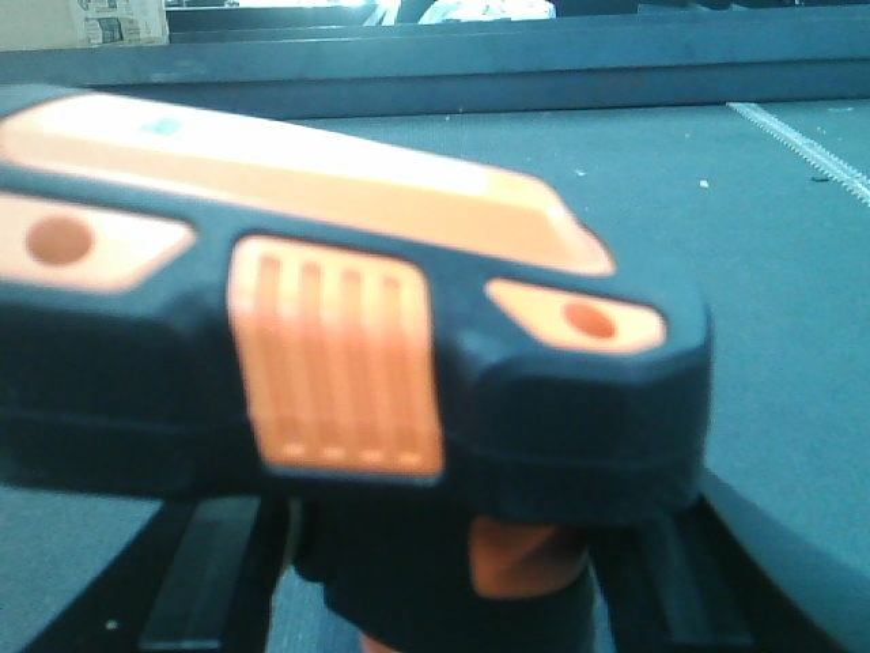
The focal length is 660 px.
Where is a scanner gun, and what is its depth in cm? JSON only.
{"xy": [355, 342], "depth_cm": 6.0}
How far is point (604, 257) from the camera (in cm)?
7.6
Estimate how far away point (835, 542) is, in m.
0.248
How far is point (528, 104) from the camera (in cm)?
70.4
